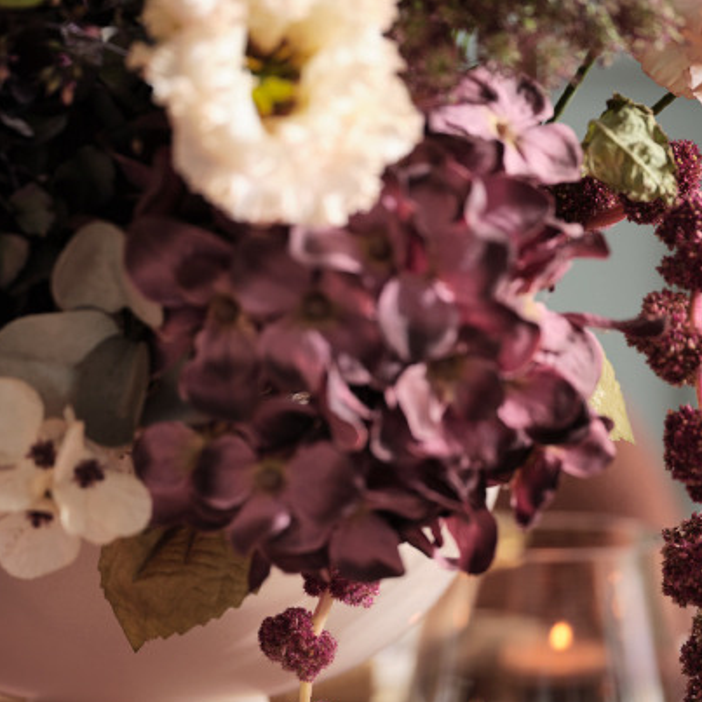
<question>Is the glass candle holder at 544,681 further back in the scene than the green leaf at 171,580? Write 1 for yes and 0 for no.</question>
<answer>1</answer>
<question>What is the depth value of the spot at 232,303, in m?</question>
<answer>0.382 m</answer>
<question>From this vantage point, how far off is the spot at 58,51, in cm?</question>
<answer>40.4 cm</answer>
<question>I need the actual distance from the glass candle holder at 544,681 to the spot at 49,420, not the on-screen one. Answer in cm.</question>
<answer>33.0 cm</answer>
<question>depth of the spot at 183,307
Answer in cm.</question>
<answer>38.7 cm</answer>
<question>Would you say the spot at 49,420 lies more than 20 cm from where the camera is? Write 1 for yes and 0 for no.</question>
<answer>1</answer>
